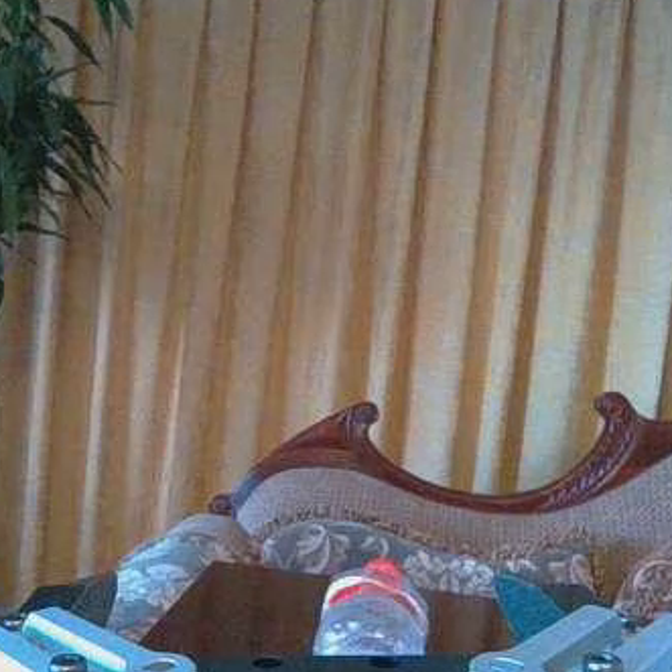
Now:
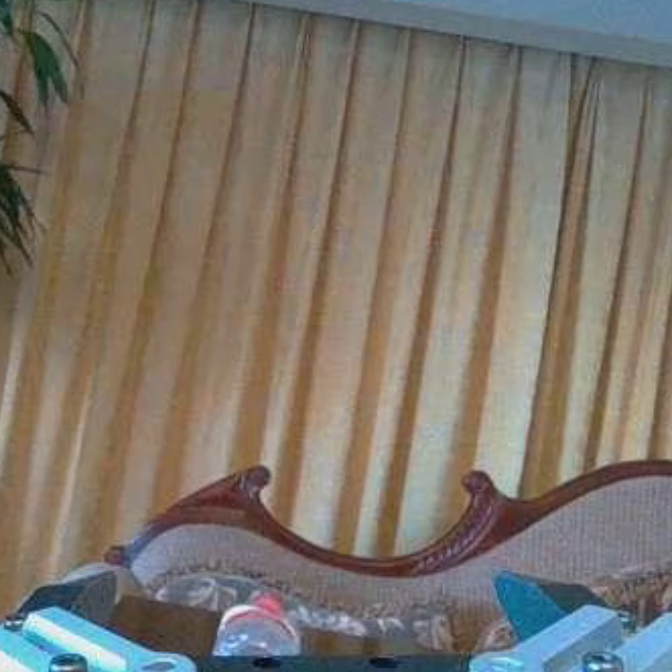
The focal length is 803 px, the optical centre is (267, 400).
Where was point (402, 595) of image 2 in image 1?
[533, 534]
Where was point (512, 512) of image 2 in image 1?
[654, 436]
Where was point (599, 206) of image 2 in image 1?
out of view
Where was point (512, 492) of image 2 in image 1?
[651, 413]
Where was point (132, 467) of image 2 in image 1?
[233, 412]
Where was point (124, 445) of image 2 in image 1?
[223, 389]
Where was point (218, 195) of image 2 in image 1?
[301, 113]
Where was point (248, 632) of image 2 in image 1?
[364, 622]
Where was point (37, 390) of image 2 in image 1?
[129, 339]
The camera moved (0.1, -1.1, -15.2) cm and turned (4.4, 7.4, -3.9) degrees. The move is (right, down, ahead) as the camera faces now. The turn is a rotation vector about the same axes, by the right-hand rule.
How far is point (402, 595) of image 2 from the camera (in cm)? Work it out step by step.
In image 1: (533, 534)
Lens distortion: small
Without the rotation = (533, 534) rotated by (-4.4, -7.4, 3.9) degrees = (414, 607)
Disparity in x = 414 - 402 = 12 px
Pixels from centre = 414 - 267 = 147 px
Depth = (focal length · move right - pixels from centre · move ahead) / disparity = (803 · 0.1 - 147 · (-15.2)) / 12 = (80.3 - (-2234.4)) / 12 = 2314.7 / 12 = 192.9 cm
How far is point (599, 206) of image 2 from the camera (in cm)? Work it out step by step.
In image 1: out of view, so can't triangulate
Depth ≈ 260.7 cm
